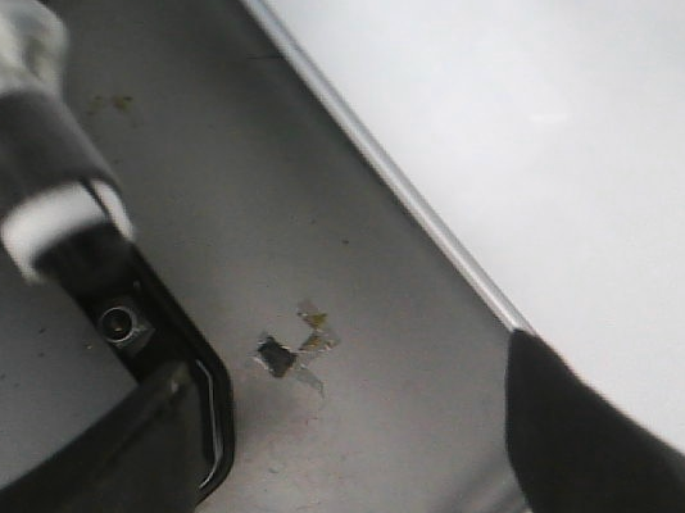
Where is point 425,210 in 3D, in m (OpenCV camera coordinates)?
(0.059, -0.033, 0.446)

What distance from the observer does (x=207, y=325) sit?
3.276 ft

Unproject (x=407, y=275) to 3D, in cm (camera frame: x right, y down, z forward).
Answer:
(10.6, 3.0, 102.9)

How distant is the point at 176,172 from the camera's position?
3.349 feet

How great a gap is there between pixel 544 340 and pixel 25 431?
0.491 m

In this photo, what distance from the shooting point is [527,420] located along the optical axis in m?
0.102

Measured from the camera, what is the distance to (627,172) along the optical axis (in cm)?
33.4

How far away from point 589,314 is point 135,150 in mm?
816

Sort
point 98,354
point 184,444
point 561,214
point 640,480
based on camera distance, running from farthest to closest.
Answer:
1. point 98,354
2. point 561,214
3. point 184,444
4. point 640,480

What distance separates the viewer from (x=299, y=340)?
3.304 feet

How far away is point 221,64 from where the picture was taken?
104.2 centimetres

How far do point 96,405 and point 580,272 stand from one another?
0.571 metres

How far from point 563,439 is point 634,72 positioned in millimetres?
271

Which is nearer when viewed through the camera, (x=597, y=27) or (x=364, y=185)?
(x=597, y=27)

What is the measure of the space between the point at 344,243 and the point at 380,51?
0.635 m

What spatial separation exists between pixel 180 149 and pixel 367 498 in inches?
24.64

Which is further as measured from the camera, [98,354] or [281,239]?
[281,239]

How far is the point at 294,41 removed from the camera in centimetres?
45.3

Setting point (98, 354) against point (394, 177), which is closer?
point (394, 177)

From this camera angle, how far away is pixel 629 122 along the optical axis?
1.049ft

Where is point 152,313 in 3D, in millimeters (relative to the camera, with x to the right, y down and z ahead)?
(-273, 81, 911)

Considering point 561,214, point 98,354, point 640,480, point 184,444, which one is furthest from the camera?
point 98,354

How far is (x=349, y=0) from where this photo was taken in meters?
0.401
